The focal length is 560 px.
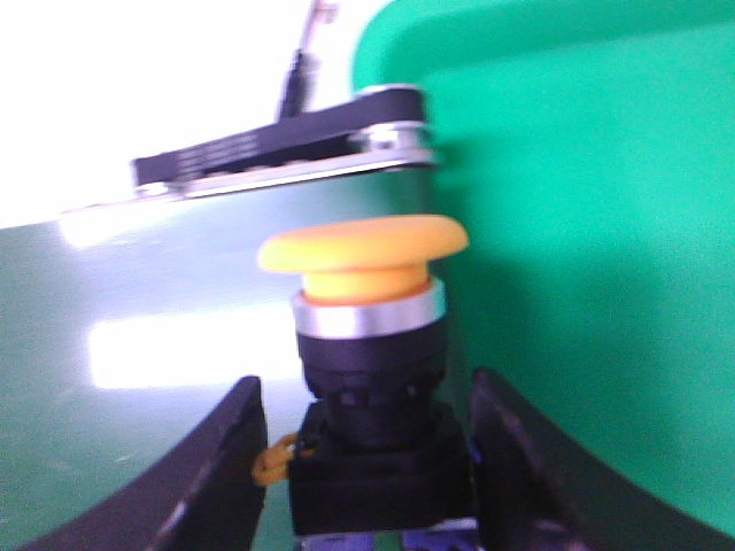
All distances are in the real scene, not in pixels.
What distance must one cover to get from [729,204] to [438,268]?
149 mm

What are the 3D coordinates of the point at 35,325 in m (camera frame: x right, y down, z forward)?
(-0.110, 0.021, 0.190)

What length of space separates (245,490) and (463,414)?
3.7cm

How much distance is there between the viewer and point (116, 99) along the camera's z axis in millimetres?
273

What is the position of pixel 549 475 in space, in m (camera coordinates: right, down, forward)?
(0.025, 0.028, 0.076)

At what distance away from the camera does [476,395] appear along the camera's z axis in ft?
0.357

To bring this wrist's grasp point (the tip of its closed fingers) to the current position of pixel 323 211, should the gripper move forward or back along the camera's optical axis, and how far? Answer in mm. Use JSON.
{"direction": "forward", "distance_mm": 65}

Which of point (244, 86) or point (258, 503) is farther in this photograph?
point (244, 86)

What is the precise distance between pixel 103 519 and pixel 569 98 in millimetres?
234

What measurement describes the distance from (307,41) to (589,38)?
12.4 centimetres

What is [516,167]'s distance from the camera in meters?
0.243

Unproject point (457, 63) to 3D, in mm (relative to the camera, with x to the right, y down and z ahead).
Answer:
(41, -87, 248)

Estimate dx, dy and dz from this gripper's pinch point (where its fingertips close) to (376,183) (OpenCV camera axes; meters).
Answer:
(0.001, -0.057, 0.064)

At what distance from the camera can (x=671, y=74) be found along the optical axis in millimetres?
238

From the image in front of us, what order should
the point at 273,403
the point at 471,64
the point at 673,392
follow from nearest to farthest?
1. the point at 273,403
2. the point at 673,392
3. the point at 471,64

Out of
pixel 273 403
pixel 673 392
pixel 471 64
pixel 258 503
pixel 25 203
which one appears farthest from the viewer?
pixel 25 203

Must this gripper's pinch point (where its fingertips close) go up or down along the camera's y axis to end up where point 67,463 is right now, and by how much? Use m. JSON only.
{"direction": "down", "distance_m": 0.033}

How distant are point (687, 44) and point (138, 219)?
0.753ft

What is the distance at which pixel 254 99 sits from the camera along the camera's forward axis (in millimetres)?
265

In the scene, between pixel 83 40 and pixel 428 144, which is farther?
pixel 83 40

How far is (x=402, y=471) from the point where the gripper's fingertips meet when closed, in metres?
0.022

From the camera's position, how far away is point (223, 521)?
6.6cm

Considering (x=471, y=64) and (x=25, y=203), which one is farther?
(x=25, y=203)

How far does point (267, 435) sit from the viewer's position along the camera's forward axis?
0.289 feet

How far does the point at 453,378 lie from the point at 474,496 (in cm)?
9.8

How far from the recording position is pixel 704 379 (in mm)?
223

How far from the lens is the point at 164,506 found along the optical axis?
0.071 metres
